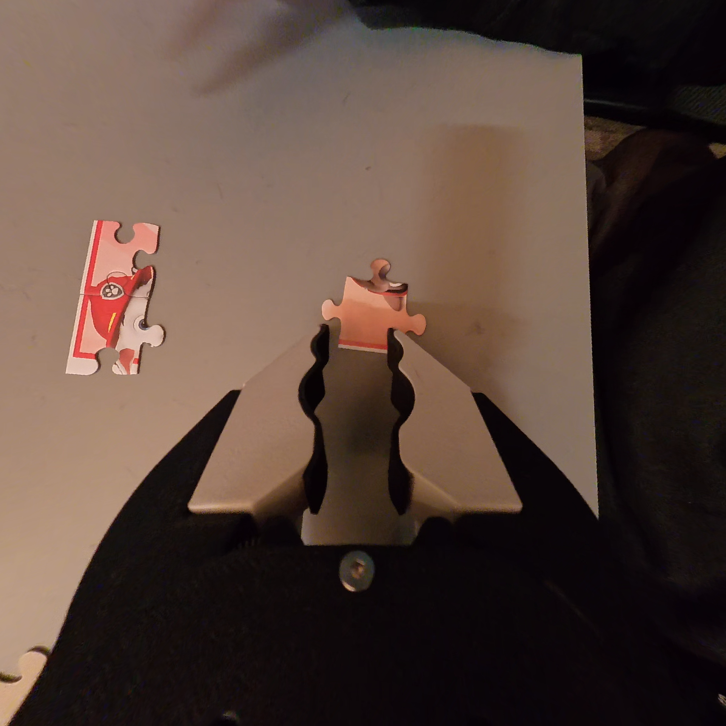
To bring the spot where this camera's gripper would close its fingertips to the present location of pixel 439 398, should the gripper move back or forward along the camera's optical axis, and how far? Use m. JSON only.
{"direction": "back", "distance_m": 0.060}

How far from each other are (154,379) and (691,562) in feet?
0.98

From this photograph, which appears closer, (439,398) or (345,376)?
(439,398)

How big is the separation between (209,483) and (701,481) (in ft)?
0.77

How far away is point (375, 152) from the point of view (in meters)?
0.17

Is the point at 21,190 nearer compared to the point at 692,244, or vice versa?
the point at 21,190

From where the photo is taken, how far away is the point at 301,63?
0.18m

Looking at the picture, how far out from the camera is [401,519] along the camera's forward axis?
0.15m

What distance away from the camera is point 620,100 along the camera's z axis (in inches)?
9.76

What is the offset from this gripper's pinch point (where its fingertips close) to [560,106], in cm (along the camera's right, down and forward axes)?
(11.9, -14.1, 3.1)

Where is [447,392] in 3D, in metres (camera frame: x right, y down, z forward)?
(0.026, 0.009, 0.095)

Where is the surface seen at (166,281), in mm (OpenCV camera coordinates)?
(-101, -42, 156)

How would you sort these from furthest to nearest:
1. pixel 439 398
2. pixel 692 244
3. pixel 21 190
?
pixel 692 244 > pixel 21 190 > pixel 439 398

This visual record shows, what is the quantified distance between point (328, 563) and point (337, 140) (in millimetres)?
201

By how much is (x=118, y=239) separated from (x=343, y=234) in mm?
117

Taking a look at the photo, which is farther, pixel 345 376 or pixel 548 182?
pixel 548 182

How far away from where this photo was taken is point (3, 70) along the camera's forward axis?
0.548ft

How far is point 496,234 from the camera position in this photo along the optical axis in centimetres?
17.0

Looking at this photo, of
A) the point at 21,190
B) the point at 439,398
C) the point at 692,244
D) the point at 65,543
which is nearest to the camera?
the point at 439,398

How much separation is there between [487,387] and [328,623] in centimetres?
13.5

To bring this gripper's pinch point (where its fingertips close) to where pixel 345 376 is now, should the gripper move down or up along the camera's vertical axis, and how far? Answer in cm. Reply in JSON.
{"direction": "down", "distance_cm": 2.1}

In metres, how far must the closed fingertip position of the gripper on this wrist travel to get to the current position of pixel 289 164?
0.10

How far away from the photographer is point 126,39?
0.17 m

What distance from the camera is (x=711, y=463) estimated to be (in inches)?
6.17

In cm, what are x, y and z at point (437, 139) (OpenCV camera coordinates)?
(4.3, -12.9, 17.7)

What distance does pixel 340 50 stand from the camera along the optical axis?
7.13 inches

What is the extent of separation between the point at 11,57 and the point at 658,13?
364mm
